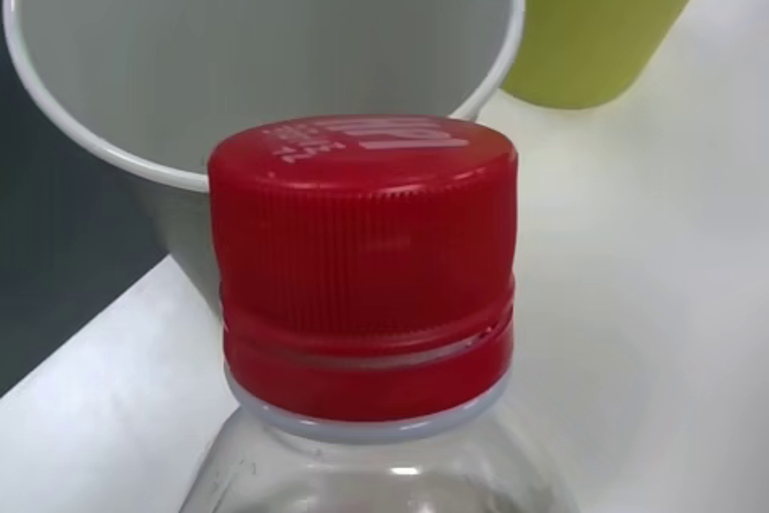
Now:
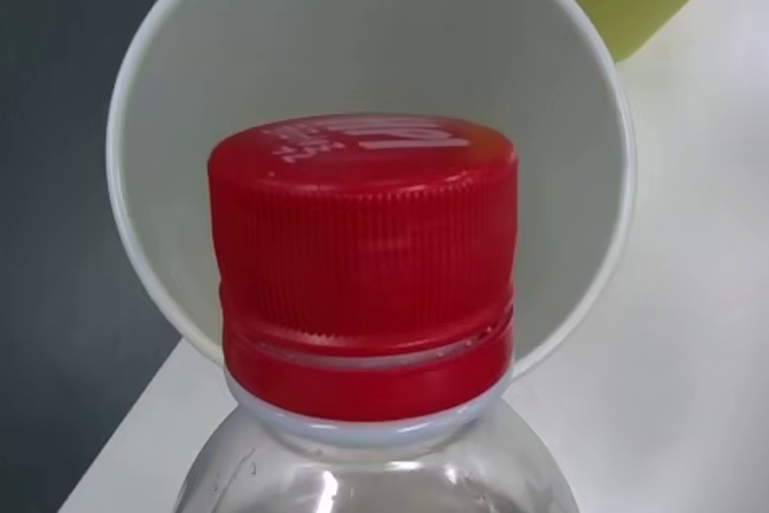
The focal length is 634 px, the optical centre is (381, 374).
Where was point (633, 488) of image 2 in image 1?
[589, 502]
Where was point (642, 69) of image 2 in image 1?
[622, 108]
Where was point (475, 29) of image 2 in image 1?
out of view
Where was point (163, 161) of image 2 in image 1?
[87, 2]
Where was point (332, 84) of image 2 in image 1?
[288, 21]
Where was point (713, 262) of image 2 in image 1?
[690, 282]
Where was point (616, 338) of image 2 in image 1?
[580, 342]
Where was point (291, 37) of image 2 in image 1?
out of view
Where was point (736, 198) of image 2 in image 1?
[716, 226]
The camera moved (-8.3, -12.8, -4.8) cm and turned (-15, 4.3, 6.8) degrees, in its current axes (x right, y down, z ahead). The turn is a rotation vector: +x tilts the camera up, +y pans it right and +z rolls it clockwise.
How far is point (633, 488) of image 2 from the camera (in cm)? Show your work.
Match in image 1: (589, 502)
Lens distortion: small
With the camera's turn undone = (589, 502) rotated by (15, -4.3, -6.8) degrees = (538, 312)
Disparity in y = 312 - 488 = -176 px
Pixels from centre = 312 - 374 = -62 px
Depth = (focal length * move down - pixels from centre * move ahead) / disparity = (634 * (-12.8) - (-62) * (-4.8)) / (-176) = (-8115.2 - 297.6) / (-176) = -8412.8 / (-176) = 47.8 cm
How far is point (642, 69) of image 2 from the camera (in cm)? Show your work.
Match in image 1: (622, 108)
Lens distortion: small
With the camera's turn undone = (622, 108) rotated by (15, -4.3, -6.8) degrees = (556, -136)
Disparity in y = -136 - 69 = -205 px
Pixels from centre = -136 - 374 = -510 px
Depth = (focal length * move down - pixels from centre * move ahead) / disparity = (634 * (-12.8) - (-510) * (-4.8)) / (-205) = (-8115.2 - 2448) / (-205) = -10563.2 / (-205) = 51.5 cm
